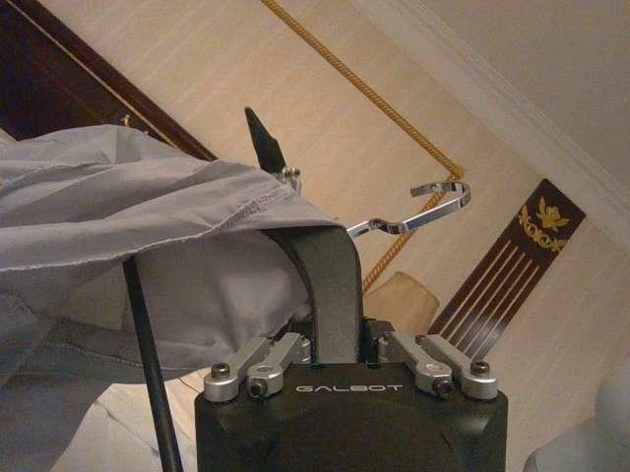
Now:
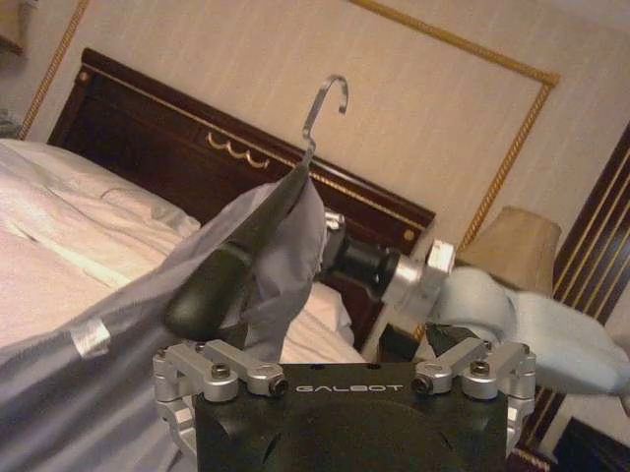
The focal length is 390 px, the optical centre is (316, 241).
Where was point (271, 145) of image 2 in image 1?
[188, 146]
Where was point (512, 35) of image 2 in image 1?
[436, 124]
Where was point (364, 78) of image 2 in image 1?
[302, 115]
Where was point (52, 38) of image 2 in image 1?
out of view
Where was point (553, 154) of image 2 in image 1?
[446, 236]
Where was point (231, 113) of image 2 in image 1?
[158, 103]
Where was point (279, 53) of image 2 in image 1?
[225, 63]
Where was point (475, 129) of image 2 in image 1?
[388, 194]
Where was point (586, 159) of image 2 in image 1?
[470, 248]
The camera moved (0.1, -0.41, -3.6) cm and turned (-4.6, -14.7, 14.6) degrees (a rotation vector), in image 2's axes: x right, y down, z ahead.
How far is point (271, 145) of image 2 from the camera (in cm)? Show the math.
Same point in image 1: (188, 146)
Lens distortion: small
Corrected for the turn = (188, 146) rotated by (4.6, 14.7, -14.6) degrees = (267, 141)
Disparity in x = 267 − 271 = -4 px, too small to triangulate
Depth ≈ 187.2 cm
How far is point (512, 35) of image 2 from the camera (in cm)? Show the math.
Same point in image 1: (436, 124)
Lens distortion: small
Corrected for the turn = (436, 124) rotated by (4.6, 14.7, -14.6) degrees = (518, 29)
Disparity in x = 518 − 512 = 6 px, too small to triangulate
Depth ≈ 179.7 cm
